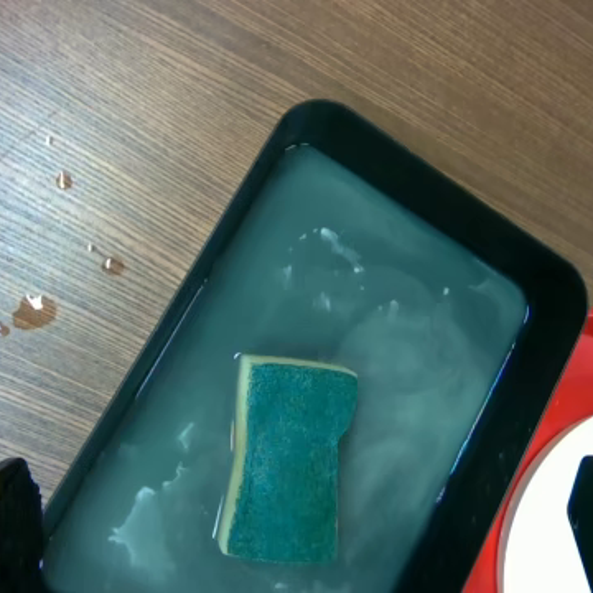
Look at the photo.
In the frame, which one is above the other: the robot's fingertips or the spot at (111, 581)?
the robot's fingertips
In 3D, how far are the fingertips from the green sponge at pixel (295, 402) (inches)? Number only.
6.1
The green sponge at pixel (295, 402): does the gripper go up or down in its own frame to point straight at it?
down
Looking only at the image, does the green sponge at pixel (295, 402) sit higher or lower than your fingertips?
higher
